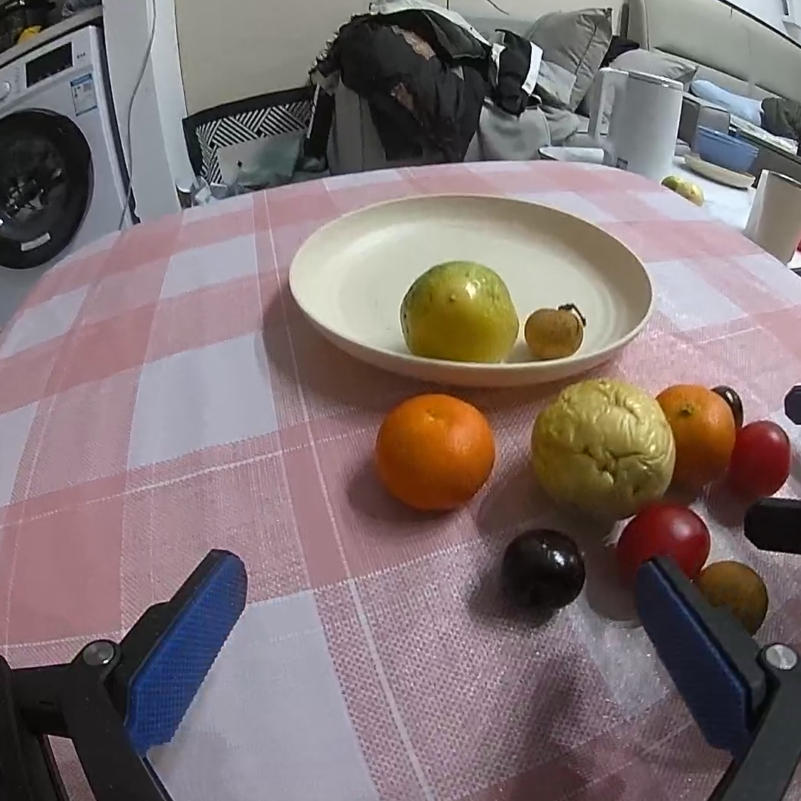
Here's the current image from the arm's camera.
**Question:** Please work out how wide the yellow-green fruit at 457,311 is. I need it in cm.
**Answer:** Around 5.1 cm across.

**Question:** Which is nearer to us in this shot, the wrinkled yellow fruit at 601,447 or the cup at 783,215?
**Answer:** The wrinkled yellow fruit is closest.

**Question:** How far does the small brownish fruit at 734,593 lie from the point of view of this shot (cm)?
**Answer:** Maybe 12.4 cm.

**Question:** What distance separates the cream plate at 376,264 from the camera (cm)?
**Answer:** Depth: 29.9 cm.

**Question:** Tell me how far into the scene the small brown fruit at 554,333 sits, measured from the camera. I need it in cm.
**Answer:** Somewhere near 21.6 cm.

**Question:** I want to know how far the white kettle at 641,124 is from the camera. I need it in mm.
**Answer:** 752 mm from the camera.

